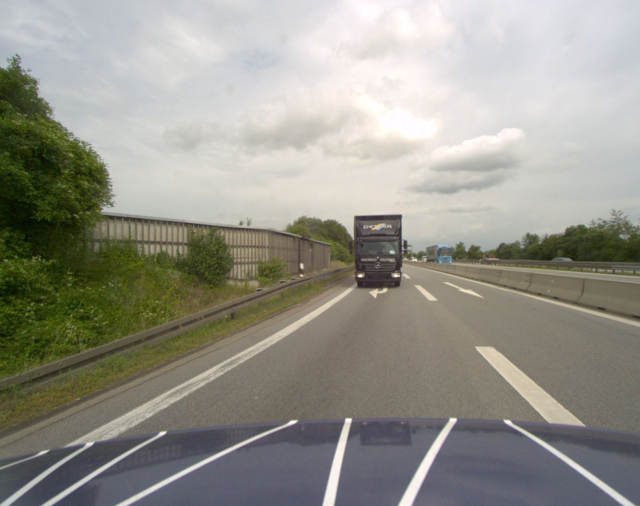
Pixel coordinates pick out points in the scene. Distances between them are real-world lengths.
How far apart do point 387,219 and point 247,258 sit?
7642 millimetres

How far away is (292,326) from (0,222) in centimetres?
634

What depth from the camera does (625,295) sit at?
709 centimetres

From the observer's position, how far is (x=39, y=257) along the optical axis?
7.92m

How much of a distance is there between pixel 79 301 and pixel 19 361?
135 cm

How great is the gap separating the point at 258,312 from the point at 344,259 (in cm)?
5246

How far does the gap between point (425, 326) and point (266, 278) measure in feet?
31.6

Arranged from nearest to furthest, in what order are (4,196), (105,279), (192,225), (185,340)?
1. (185,340)
2. (4,196)
3. (105,279)
4. (192,225)

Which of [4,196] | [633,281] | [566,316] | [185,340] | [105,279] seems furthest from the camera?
[633,281]

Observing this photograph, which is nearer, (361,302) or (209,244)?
(361,302)

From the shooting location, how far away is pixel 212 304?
11.6 meters

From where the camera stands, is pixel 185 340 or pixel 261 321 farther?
pixel 261 321

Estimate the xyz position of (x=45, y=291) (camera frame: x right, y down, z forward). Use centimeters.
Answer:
(-609, 87, 755)

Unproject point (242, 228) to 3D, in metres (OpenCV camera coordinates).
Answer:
(-3.41, -1.07, 14.34)

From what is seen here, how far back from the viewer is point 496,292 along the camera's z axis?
13.2 m

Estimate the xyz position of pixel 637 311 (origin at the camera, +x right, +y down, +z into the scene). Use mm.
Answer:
(7559, 1379, 6602)

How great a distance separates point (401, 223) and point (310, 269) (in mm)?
9227

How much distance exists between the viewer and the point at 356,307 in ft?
33.3

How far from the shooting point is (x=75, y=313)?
22.5 ft

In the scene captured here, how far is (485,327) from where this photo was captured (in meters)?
6.81

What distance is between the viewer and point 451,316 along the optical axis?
817 centimetres

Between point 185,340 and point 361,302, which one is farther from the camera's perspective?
point 361,302

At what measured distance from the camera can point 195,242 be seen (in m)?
12.3
